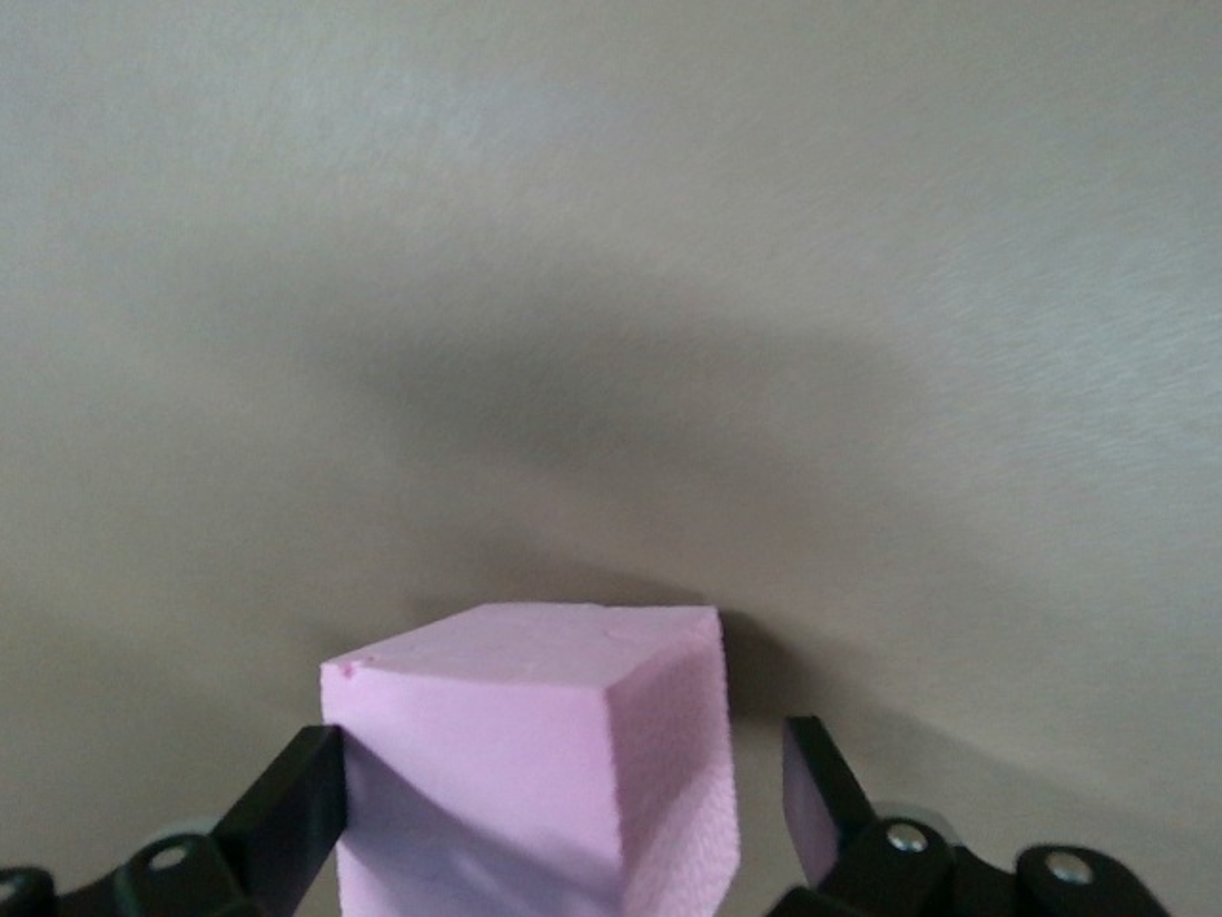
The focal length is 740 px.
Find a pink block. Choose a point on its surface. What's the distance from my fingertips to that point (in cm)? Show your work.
Where the fingertips would meet: pixel (566, 730), depth ~ 16.4 cm
Pink block: pixel (541, 768), depth ~ 12.2 cm
Ahead = object depth - fingertip depth = 12.2 - 16.4 = -4.2 cm
Right of the fingertips ~ -0.1 cm
Down from the fingertips ~ -0.9 cm
Total distance = sqrt(ahead**2 + right**2 + down**2) = sqrt((-4.2)**2 + (-0.1)**2 + (-0.9)**2) = 4.3 cm
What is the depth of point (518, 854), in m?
0.125
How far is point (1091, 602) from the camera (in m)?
0.155
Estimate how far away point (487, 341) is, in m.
0.184
